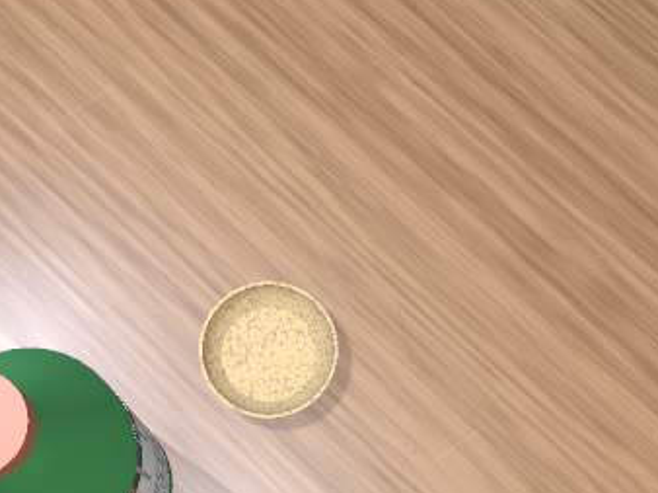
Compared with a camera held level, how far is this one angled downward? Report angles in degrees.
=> 73
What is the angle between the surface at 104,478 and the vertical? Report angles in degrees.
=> 27
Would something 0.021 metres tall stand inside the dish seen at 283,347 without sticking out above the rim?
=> no
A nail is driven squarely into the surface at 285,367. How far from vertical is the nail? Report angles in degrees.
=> 0
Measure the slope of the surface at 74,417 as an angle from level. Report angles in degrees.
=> 63
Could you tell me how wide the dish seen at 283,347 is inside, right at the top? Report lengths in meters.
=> 0.060
